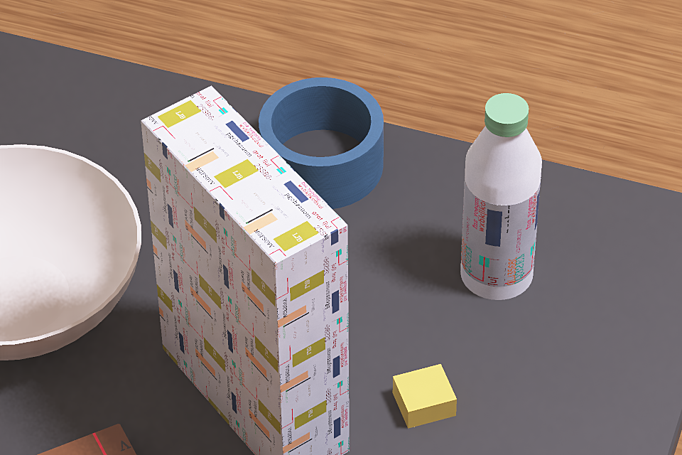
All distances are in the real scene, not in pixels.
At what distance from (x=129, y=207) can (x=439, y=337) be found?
0.244 m

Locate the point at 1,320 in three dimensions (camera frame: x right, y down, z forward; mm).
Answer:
(-248, 68, 1760)

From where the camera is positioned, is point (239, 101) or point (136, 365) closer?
point (136, 365)

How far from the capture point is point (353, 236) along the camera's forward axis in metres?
1.818

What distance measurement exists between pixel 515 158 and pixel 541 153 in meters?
1.086

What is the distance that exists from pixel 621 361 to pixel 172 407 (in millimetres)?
323

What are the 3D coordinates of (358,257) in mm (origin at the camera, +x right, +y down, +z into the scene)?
(13, 23, 1804)

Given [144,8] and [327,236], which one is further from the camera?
[144,8]

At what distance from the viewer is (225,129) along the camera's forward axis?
1.565m

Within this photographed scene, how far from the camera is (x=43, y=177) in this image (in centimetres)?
180.5

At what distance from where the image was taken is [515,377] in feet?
5.661

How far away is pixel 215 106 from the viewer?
157.9cm

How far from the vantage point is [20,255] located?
5.912 ft

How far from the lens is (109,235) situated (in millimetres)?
1782

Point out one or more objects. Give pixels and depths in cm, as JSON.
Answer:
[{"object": "bottle", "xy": [501, 202], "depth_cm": 169.7}, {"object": "box", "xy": [249, 279], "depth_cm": 153.7}]

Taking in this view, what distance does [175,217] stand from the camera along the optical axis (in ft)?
5.244

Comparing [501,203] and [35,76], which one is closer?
[501,203]

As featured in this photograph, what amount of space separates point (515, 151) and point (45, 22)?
1339 millimetres
